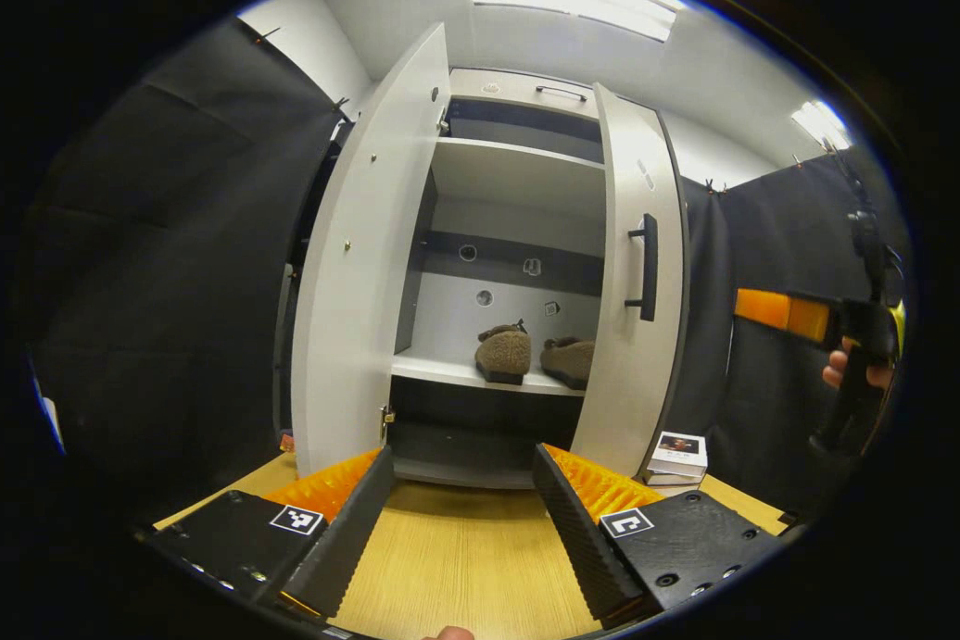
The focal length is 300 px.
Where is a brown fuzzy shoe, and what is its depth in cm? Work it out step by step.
Pixel: (505, 347)
Edge pixels: (476, 352), (530, 352)
Span in pixels = 530 - 476 = 54 px
Physical span ≈ 7.7 cm
Depth = focal length × physical span / span in pixels = 300 × 7.7 / 54 = 42.8 cm
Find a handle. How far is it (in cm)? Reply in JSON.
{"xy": [650, 301], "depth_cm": 30.9}
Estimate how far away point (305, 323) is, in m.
0.171
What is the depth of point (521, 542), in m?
0.354
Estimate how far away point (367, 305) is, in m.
0.286
